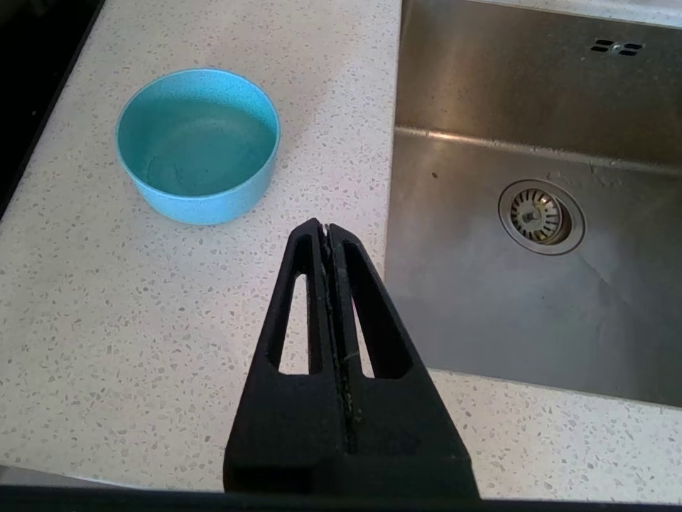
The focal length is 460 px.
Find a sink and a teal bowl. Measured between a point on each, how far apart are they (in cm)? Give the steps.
Sink: pixel (542, 214), depth ≈ 47.9 cm
Teal bowl: pixel (197, 145), depth ≈ 34.2 cm
Offset across the image ≈ 33.8 cm
Depth offset = 47.9 - 34.2 = 13.7 cm
Distance = sqrt(offset across the image^2 + depth offset^2) = sqrt(33.8^2 + 13.7^2) = 36.5 cm
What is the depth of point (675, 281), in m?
0.447
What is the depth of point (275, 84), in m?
0.381
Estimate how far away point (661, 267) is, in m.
0.454
